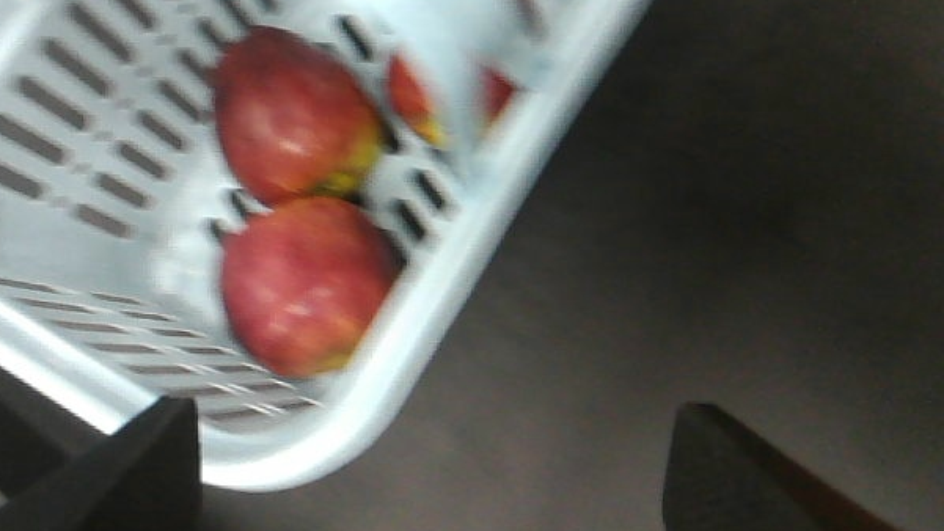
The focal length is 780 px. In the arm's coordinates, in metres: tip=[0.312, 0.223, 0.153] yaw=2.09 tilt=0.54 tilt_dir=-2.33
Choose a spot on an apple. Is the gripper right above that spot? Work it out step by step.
Apple: pixel (310, 270)
Spot straight below the gripper: (523, 406)
Gap right in the picture ≈ -0.082 m
Gap up in the picture ≈ 0.054 m
Picture right, in the arm's axes = (cos(yaw), sin(yaw)) = (cos(2.09), sin(2.09)) = (-0.496, 0.868)
Picture up, in the arm's axes = (-sin(yaw), cos(yaw)) = (-0.868, -0.496)
Move = gap right * picture right + gap up * picture up = -0.082 * (-0.496, 0.868) + 0.054 * (-0.868, -0.496) = (-0.006, -0.098) m
Target = tip + move = (0.312, 0.223) + (-0.006, -0.098) = (0.306, 0.125) m
Distance to move = sqrt((-0.006)^2 + (-0.098)^2) = 0.098 m
Lined up (within 0.02 m)? 0.098 >= 0.02, so no
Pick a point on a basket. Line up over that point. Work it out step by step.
Basket: pixel (87, 186)
Spot straight below the gripper: (523, 406)
Gap right in the picture ≈ -0.178 m
Gap up in the picture ≈ 0.089 m
Picture right, in the arm's axes = (cos(yaw), sin(yaw)) = (cos(2.09), sin(2.09)) = (-0.496, 0.868)
Picture up, in the arm's axes = (-sin(yaw), cos(yaw)) = (-0.868, -0.496)
Move = gap right * picture right + gap up * picture up = -0.178 * (-0.496, 0.868) + 0.089 * (-0.868, -0.496) = (0.011, -0.199) m
Target = tip + move = (0.312, 0.223) + (0.011, -0.199) = (0.323, 0.024) m
Distance to move = sqrt(0.011^2 + (-0.199)^2) = 0.199 m
Lined up already (within 0.02 m)? 0.199 >= 0.02, so no
